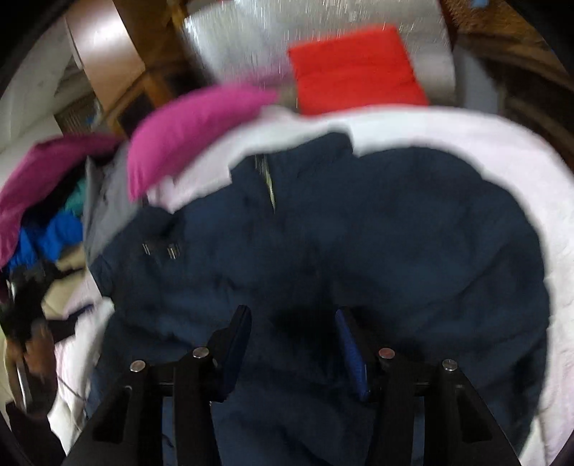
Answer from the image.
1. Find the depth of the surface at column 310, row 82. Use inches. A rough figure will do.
21 in.
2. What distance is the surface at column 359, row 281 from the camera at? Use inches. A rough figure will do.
6 in.
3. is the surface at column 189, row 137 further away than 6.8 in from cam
Yep.
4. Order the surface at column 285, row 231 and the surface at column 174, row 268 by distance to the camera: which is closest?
The surface at column 285, row 231.
